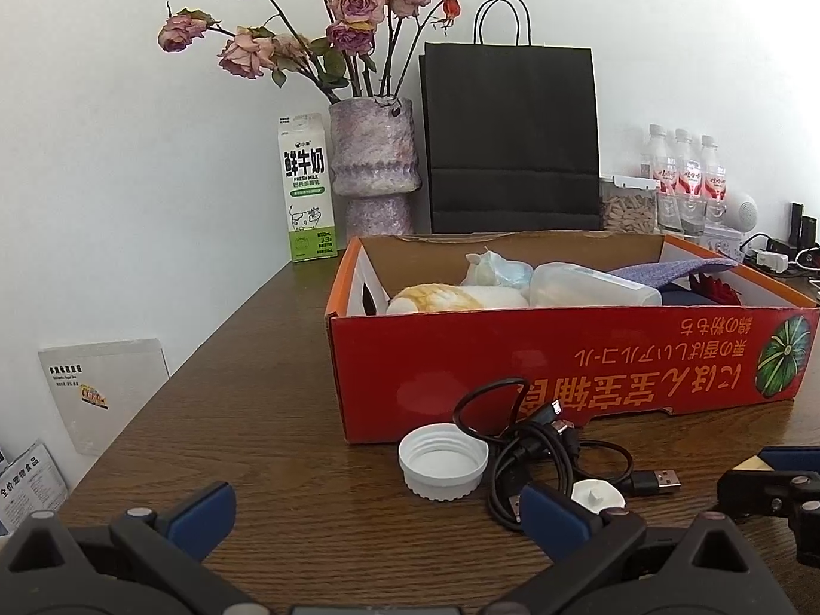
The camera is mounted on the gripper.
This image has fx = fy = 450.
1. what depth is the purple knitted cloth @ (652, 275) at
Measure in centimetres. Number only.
28.8
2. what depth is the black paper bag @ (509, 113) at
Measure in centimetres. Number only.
55.7
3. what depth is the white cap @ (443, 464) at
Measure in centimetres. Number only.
19.6
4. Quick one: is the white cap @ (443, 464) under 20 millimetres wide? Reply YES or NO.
NO
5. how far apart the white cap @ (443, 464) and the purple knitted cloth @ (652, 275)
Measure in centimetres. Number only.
23.3
